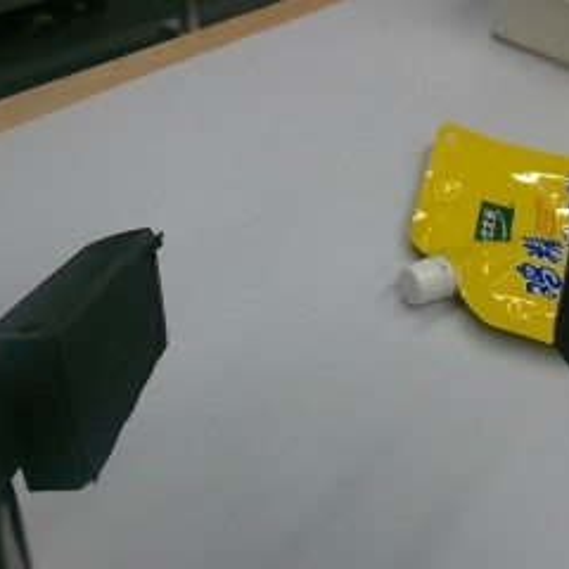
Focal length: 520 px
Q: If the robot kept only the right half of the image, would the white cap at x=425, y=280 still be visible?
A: yes
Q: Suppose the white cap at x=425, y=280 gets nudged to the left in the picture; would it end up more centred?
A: yes
